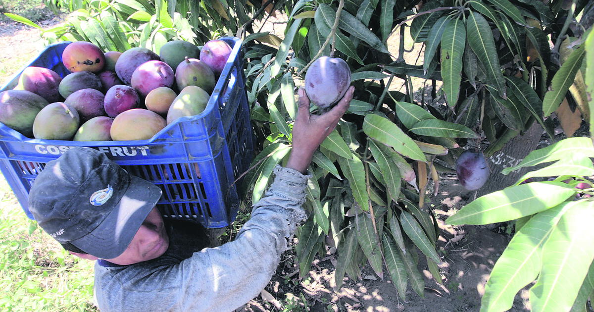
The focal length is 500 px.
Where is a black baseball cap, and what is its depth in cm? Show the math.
Pixel: (91, 202)
Opposite edges: (33, 186), (145, 218)
Apparent size = √((145 - 33)² + (218 - 186)²) = 116 px
Physical size ≈ 21.1 cm
Distance = focal length · physical size / apparent size = 500 · 21.1 / 116 = 90.9 cm
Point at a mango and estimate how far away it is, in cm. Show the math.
Pixel: (136, 125)
Opposite edges: (110, 130), (164, 120)
Apparent size = √((164 - 110)² + (130 - 120)²) = 55 px
Physical size ≈ 11.1 cm
Distance = focal length · physical size / apparent size = 500 · 11.1 / 55 = 100.9 cm
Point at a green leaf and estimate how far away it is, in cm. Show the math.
Pixel: (511, 203)
Opposite edges: (445, 221), (571, 189)
Apparent size = √((571 - 445)² + (221 - 189)²) = 130 px
Physical size ≈ 18.8 cm
Distance = focal length · physical size / apparent size = 500 · 18.8 / 130 = 72.3 cm
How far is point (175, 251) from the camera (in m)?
1.060
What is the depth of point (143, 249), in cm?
98.0
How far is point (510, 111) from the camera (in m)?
0.981
